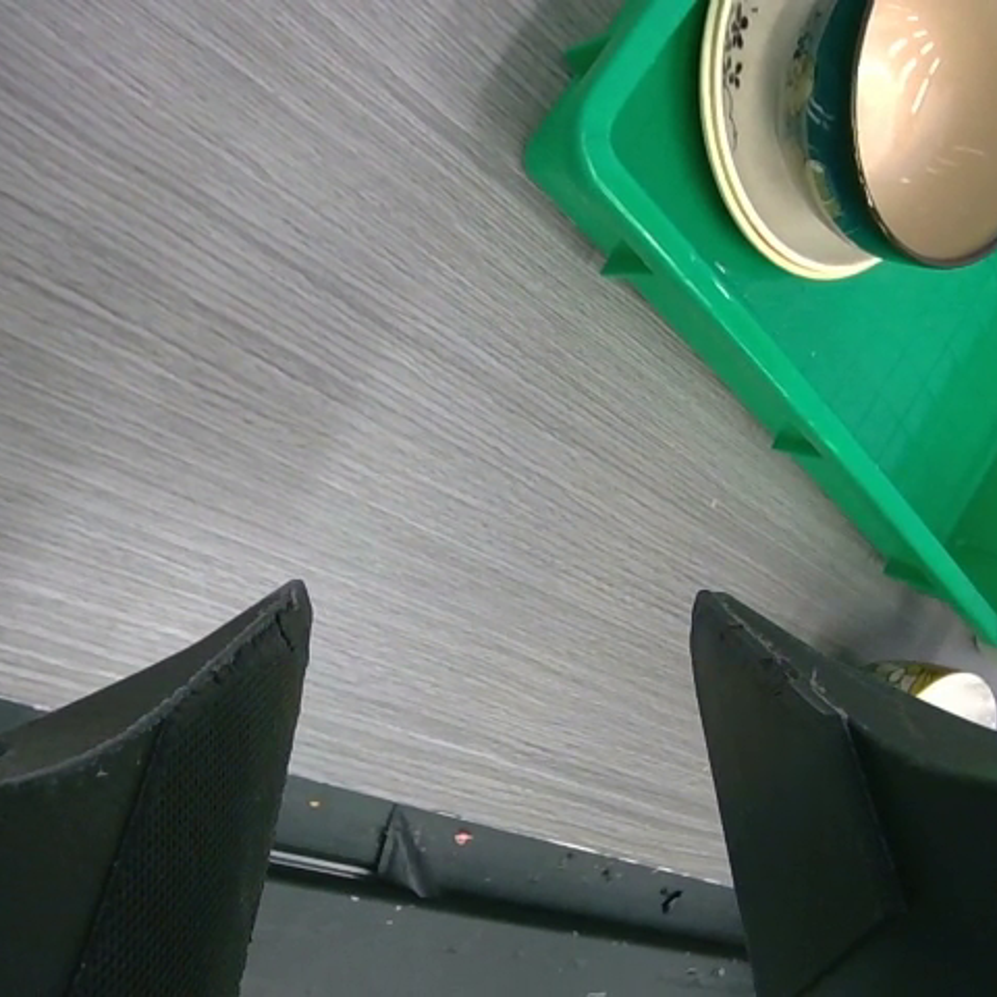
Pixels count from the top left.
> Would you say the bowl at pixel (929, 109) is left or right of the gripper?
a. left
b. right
b
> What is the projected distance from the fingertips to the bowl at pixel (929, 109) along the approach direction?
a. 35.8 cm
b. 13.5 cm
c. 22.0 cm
c
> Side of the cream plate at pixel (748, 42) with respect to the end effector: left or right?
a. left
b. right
b
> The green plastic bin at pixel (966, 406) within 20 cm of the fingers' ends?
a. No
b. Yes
a
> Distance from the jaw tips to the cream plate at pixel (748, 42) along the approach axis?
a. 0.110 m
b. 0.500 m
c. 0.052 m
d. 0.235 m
d
